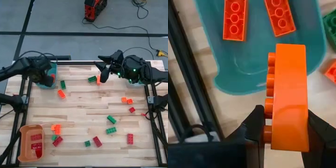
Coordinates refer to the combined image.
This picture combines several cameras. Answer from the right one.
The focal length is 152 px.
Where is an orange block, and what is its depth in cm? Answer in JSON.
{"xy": [289, 93], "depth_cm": 9.1}
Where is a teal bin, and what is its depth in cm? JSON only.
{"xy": [257, 74], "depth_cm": 25.4}
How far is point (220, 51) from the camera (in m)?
0.23
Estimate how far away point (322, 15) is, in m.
0.24
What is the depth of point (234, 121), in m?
0.28
